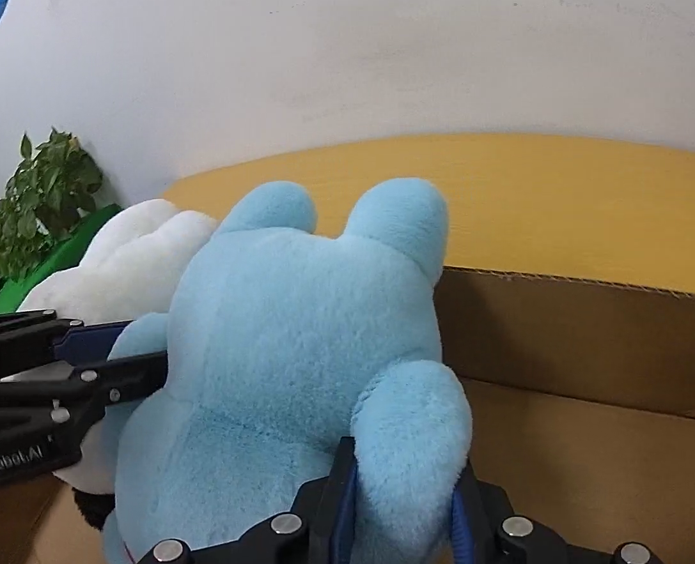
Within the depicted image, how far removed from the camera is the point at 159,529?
9.1 cm

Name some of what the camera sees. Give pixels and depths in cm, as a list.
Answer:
- cardboard box (655,350): 12.4 cm
- blue plush toy (297,343): 10.7 cm

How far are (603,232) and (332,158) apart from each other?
15.33 inches

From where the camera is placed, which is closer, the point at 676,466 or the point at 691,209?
the point at 676,466

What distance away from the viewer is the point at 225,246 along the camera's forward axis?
5.31 inches

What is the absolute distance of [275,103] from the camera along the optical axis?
629 mm

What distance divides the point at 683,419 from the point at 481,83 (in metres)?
0.484

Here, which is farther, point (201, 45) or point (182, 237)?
point (201, 45)

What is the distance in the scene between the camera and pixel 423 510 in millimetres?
79

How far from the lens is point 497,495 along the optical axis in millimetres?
76

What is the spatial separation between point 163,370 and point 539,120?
53.2cm

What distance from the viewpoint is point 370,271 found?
4.37 inches

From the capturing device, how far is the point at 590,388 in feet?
0.511

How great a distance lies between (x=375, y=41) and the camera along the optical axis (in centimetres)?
49.4

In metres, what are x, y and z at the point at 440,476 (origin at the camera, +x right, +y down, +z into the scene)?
(0.021, 0.045, 0.082)

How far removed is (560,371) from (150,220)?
0.790 ft

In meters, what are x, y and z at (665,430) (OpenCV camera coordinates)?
(0.146, 0.064, 0.130)

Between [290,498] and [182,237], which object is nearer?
[290,498]
